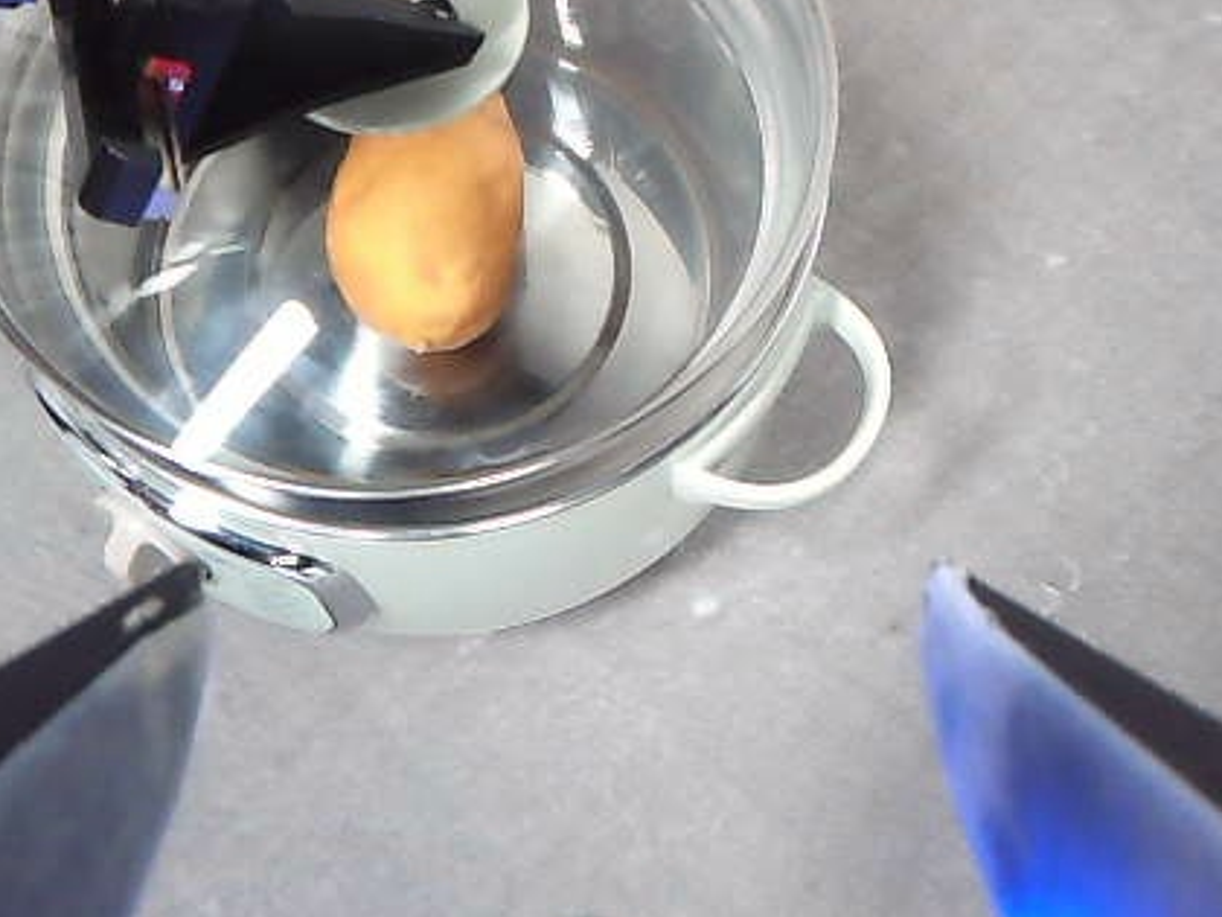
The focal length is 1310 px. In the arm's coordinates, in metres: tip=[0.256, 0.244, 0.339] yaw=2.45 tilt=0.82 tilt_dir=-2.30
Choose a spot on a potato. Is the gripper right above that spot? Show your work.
Potato: pixel (426, 202)
Going straight down, the gripper lands at: (514, 857)
Gap right in the picture ≈ -0.034 m
Gap up in the picture ≈ 0.178 m
Picture right, in the arm's axes = (cos(yaw), sin(yaw)) = (cos(2.45), sin(2.45)) = (-0.770, 0.638)
Picture up, in the arm's axes = (-sin(yaw), cos(yaw)) = (-0.638, -0.770)
Move = gap right * picture right + gap up * picture up = -0.034 * (-0.770, 0.638) + 0.178 * (-0.638, -0.770) = (-0.087, -0.159) m
Goal = tip + move = (0.256, 0.244) + (-0.087, -0.159) = (0.169, 0.085) m
Distance to move = sqrt((-0.087)^2 + (-0.159)^2) = 0.181 m
Lined up (within 0.02 m)? 0.181 >= 0.02, so no
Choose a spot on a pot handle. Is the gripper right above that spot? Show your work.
Pot handle: pixel (693, 475)
Going straight down, the gripper lands at: (514, 857)
Gap right in the picture ≈ 0.044 m
Gap up in the picture ≈ 0.087 m
Picture right, in the arm's axes = (cos(yaw), sin(yaw)) = (cos(2.45), sin(2.45)) = (-0.770, 0.638)
Picture up, in the arm's axes = (-sin(yaw), cos(yaw)) = (-0.638, -0.770)
Move = gap right * picture right + gap up * picture up = 0.044 * (-0.770, 0.638) + 0.087 * (-0.638, -0.770) = (-0.089, -0.039) m
Goal = tip + move = (0.256, 0.244) + (-0.089, -0.039) = (0.167, 0.205) m
Distance to move = sqrt((-0.089)^2 + (-0.039)^2) = 0.097 m
Lined up (within 0.02 m)? 0.097 >= 0.02, so no
